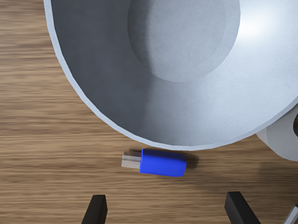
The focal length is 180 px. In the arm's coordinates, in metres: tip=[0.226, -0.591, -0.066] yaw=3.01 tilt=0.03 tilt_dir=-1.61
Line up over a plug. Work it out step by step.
Plug: pixel (155, 162)
Spot straight below the gripper: (162, 172)
Gap right in the picture ≈ -0.005 m
Gap up in the picture ≈ 0.010 m
Picture right, in the arm's axes = (cos(yaw), sin(yaw)) = (cos(3.01), sin(3.01)) = (-0.991, 0.131)
Picture up, in the arm's axes = (-sin(yaw), cos(yaw)) = (-0.131, -0.991)
Move = gap right × picture right + gap up × picture up = -0.005 × (-0.991, 0.131) + 0.010 × (-0.131, -0.991) = (0.004, -0.011) m
Goal = tip + move = (0.226, -0.591) + (0.004, -0.011) = (0.230, -0.602) m
Length of the move = √(0.004² + (-0.011)²) = 0.012 m
Lined up before the move (within 0.02 m)? 0.012 < 0.02, so yes
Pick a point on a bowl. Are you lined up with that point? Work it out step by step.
Bowl: pixel (180, 65)
Spot straight below the gripper: (162, 172)
Gap right in the picture ≈ 0.012 m
Gap up in the picture ≈ 0.083 m
Picture right, in the arm's axes = (cos(yaw), sin(yaw)) = (cos(3.01), sin(3.01)) = (-0.991, 0.131)
Picture up, in the arm's axes = (-sin(yaw), cos(yaw)) = (-0.131, -0.991)
Move = gap right × picture right + gap up × picture up = 0.012 × (-0.991, 0.131) + 0.083 × (-0.131, -0.991) = (-0.023, -0.081) m
Goal = tip + move = (0.226, -0.591) + (-0.023, -0.081) = (0.203, -0.672) m
Length of the move = √((-0.023)² + (-0.081)²) = 0.084 m
Lined up (within 0.02 m)? 0.084 ≥ 0.02, so no
